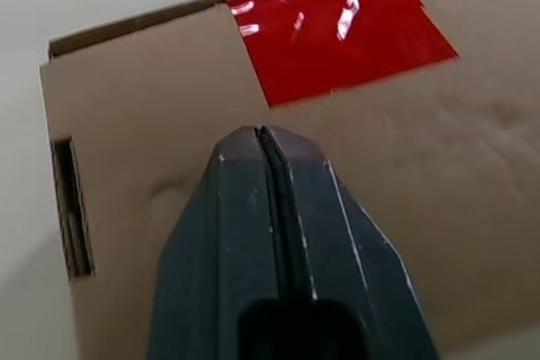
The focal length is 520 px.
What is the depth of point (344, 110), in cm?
10.9
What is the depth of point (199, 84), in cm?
11.5
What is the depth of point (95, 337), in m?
0.084
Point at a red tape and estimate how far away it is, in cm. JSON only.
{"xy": [342, 39], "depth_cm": 12.1}
